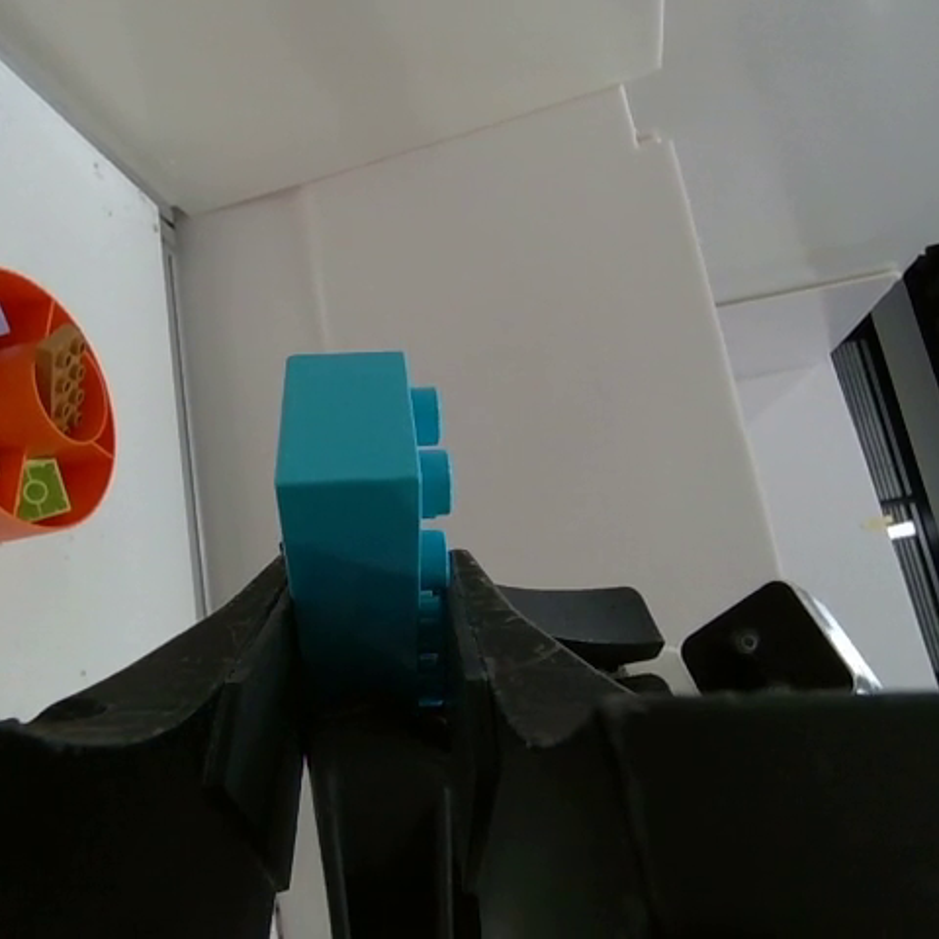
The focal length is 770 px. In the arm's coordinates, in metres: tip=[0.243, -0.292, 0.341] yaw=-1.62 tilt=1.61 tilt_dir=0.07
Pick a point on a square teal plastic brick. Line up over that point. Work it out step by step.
Square teal plastic brick: pixel (362, 480)
Going straight down, the gripper lands: left of the picture
Gap right in the picture ≈ -0.042 m, ignoring height (the point only appears right of the landing spot because of the viewpoint)
Gap up in the picture ≈ -0.023 m
Picture right, in the arm's axes = (cos(yaw), sin(yaw)) = (cos(-1.62), sin(-1.62)) = (-0.049, -0.999)
Picture up, in the arm's axes = (-sin(yaw), cos(yaw)) = (0.999, -0.049)
Move = gap right * picture right + gap up * picture up = -0.042 * (-0.049, -0.999) + (-0.023) * (0.999, -0.049) = (-0.021, 0.043) m
New position = tip + move = (0.243, -0.292) + (-0.021, 0.043) = (0.222, -0.249) m
Length of the move = sqrt((-0.021)^2 + 0.043^2) = 0.048 m
Lined up before the move (within 0.02 m)? 0.048 >= 0.02, so no
